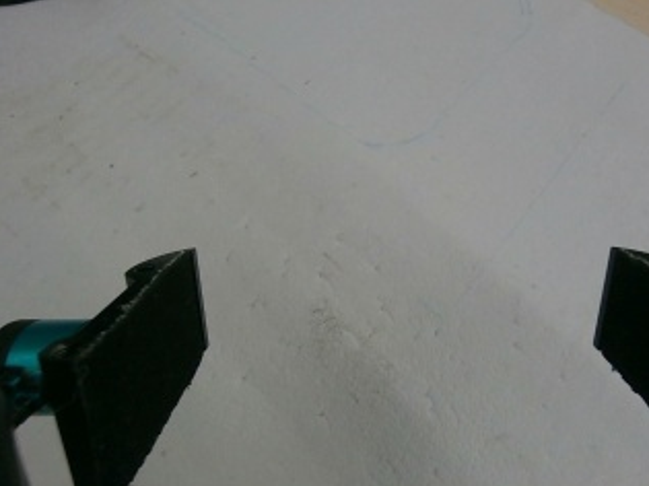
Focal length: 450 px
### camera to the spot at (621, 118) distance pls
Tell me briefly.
Its depth is about 25.9 centimeters.

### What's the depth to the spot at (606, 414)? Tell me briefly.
Close to 19.1 centimeters.

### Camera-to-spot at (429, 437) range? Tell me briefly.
I'd say 18.9 centimeters.

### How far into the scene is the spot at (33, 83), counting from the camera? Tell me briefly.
It's roughly 26.7 centimeters from the lens.

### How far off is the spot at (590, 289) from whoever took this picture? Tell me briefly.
The spot at (590, 289) sits about 21.5 centimeters away.

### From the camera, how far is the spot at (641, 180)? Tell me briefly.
The spot at (641, 180) sits about 24.1 centimeters away.

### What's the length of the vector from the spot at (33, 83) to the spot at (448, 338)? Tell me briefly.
Approximately 27.0 centimeters.

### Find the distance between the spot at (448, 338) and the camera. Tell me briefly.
20.6 centimeters.

